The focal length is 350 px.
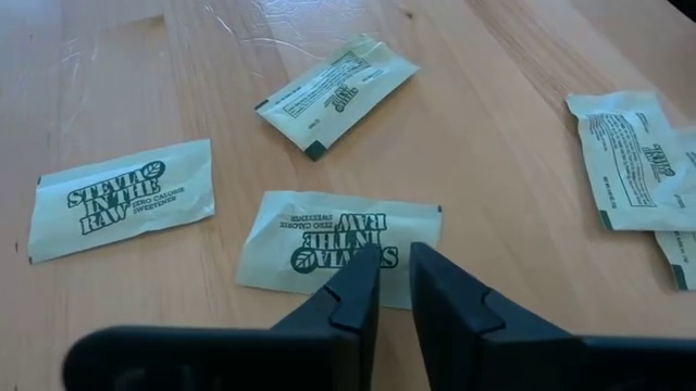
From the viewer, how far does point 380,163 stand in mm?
130

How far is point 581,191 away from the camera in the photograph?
122mm

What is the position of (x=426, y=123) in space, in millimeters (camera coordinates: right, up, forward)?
(30, 30, 137)

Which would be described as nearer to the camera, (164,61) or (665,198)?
(665,198)

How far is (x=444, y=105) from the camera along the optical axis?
0.14 meters

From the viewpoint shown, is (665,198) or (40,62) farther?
(40,62)

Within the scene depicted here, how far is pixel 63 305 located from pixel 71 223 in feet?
0.09

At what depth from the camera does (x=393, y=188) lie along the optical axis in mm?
125

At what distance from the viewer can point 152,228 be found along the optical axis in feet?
0.39

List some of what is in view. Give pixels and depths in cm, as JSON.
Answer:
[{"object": "light wood-grain table", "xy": [511, 121], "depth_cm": 13.7}, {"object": "sachet", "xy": [339, 241], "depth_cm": 11.6}, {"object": "worktop", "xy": [132, 65], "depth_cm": 15.6}]

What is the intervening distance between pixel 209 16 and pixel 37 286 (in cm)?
13.4

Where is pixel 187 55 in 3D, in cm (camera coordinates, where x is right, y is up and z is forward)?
(-7.4, 6.5, 15.8)

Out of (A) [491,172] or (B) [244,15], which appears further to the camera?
(B) [244,15]

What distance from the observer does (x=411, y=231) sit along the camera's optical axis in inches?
4.59

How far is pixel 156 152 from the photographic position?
0.13 m

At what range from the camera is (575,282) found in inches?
4.27

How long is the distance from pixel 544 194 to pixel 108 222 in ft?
0.50

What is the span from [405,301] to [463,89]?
0.09 metres
